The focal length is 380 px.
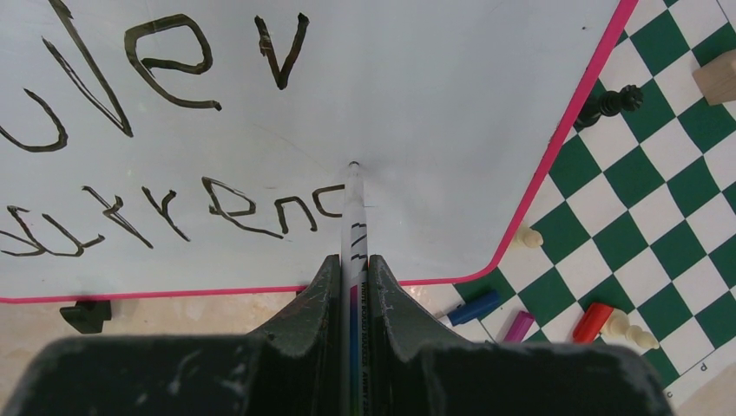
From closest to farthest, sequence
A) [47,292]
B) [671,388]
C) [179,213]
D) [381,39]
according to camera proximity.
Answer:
[381,39] < [179,213] < [47,292] < [671,388]

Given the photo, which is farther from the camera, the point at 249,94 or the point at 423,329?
the point at 249,94

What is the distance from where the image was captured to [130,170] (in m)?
0.171

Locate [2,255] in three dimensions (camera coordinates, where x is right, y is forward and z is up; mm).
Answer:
(-210, 213, -26)

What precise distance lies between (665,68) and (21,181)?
424 millimetres

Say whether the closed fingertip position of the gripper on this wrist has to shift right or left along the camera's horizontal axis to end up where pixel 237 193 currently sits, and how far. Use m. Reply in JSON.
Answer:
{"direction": "left", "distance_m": 0.061}

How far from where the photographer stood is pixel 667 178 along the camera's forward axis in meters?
0.299

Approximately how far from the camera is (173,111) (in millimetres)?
148

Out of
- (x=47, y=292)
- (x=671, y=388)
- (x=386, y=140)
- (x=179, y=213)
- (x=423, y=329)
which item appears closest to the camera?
(x=423, y=329)

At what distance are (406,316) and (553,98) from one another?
12.0 cm

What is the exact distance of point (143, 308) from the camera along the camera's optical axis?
0.917ft

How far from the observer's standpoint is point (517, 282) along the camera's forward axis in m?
0.297

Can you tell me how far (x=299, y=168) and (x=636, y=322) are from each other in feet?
1.011

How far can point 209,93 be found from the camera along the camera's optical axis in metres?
0.143

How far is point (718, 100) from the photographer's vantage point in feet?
0.949

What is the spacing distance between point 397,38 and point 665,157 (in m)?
0.283

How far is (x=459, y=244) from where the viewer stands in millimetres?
233

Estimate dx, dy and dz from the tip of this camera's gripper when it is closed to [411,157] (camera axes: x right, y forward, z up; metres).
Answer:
(0.024, 0.025, 0.045)

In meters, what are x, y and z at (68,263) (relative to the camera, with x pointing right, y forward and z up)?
(-0.181, 0.223, -0.032)

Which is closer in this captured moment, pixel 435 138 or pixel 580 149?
pixel 435 138

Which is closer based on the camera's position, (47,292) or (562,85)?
(562,85)

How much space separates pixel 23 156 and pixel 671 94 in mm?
418

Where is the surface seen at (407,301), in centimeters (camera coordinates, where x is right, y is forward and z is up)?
(1.0, 9.3, -2.3)

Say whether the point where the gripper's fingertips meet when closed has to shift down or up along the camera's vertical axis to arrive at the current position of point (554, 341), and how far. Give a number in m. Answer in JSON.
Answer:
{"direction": "down", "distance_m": 0.086}

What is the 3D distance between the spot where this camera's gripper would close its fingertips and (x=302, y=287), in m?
0.125

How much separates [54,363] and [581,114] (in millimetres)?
321

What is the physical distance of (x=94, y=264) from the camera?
226 millimetres
